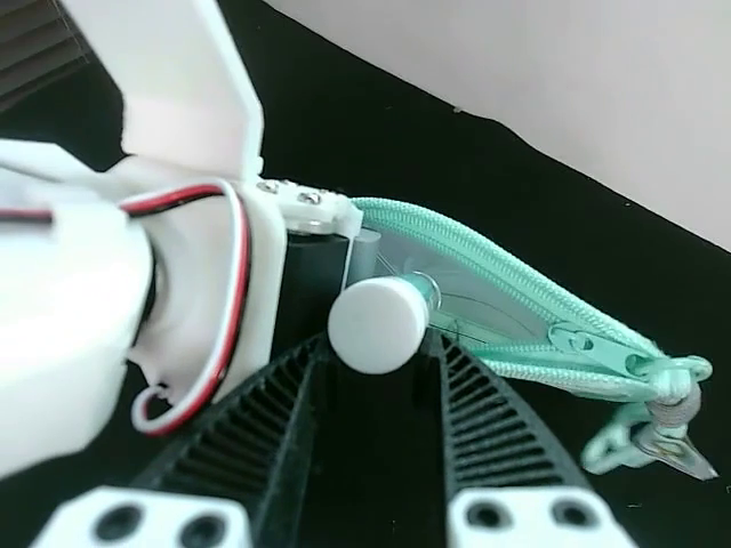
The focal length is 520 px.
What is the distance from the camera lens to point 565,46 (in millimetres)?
409

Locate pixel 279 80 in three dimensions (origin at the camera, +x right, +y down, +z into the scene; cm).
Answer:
(-9.4, -21.0, 58.6)

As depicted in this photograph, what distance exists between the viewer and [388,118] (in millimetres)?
537

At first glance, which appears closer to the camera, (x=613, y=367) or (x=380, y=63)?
(x=613, y=367)

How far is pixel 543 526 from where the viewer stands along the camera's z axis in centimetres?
7.2

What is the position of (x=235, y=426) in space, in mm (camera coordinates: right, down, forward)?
(-24, 30, 99)

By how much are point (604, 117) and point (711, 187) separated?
9.8 cm

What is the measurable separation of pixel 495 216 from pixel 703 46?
18.7cm

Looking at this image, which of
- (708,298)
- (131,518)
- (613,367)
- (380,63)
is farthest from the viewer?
(380,63)

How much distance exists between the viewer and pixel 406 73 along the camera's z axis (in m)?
0.554

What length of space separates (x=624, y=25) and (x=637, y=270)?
0.600 feet

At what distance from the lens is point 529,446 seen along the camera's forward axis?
0.304 ft

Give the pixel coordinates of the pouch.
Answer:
[503,299]

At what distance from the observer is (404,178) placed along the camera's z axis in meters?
0.488

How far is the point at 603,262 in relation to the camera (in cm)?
42.0

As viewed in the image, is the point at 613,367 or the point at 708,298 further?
the point at 708,298

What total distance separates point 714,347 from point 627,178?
15.6 centimetres

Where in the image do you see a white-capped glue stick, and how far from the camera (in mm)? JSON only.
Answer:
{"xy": [375, 322], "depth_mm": 127}

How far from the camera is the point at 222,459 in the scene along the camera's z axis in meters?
0.091
